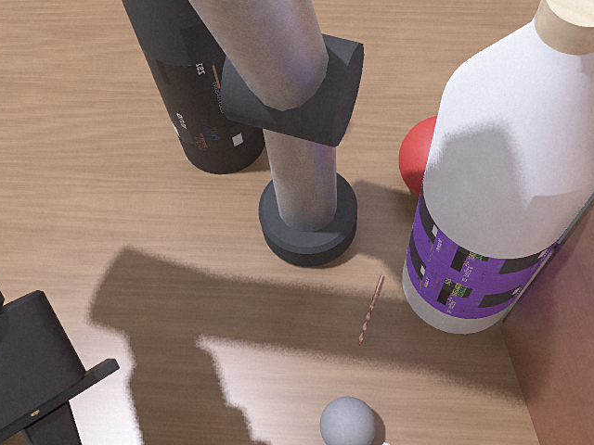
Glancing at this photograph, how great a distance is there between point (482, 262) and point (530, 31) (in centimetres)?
15.2

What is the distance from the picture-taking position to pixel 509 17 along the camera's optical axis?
640 mm

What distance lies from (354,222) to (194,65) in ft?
0.565

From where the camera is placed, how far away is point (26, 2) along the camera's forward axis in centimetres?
68.6

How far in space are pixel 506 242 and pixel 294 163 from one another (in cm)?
14.2

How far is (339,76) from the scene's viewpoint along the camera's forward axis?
34.9 cm

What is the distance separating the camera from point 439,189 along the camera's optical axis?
0.354m

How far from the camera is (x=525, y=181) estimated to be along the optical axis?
0.981 ft

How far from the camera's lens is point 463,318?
18.73 inches

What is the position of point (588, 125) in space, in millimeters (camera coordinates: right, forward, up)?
(125, 283, 41)

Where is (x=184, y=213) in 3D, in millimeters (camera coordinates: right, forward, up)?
(-96, 571, 8)

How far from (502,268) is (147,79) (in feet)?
1.302

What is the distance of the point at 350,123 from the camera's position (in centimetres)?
60.0

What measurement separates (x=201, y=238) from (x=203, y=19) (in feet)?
1.020

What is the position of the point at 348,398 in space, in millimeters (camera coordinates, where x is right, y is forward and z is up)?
(36, 467, -124)

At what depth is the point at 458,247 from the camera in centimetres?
38.0

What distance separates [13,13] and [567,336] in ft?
1.978

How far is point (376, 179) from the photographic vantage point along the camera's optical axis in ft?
1.883
